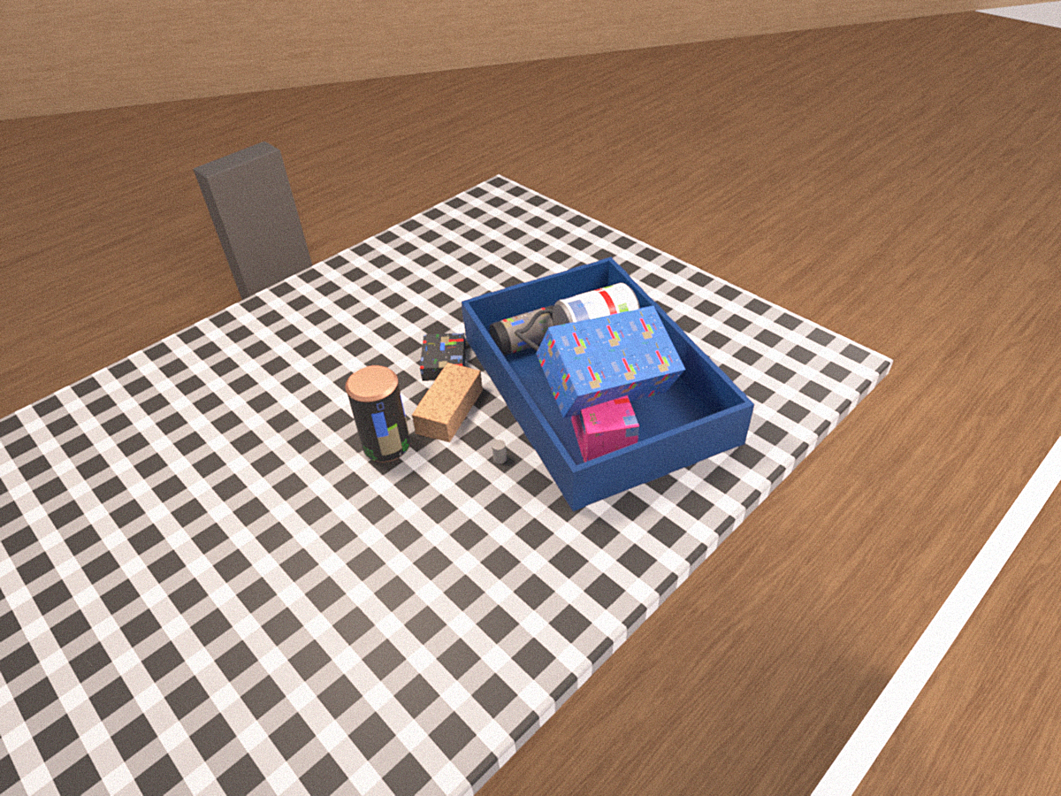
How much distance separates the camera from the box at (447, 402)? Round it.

Roughly 103 cm from the viewpoint.

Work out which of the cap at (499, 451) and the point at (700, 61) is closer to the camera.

Pretty sure it's the cap at (499, 451).

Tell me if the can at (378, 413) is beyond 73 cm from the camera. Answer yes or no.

yes

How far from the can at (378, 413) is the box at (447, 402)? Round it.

Just about 12 cm.

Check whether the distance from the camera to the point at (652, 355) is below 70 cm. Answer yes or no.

no

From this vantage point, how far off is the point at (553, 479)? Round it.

I'd estimate 98 cm.

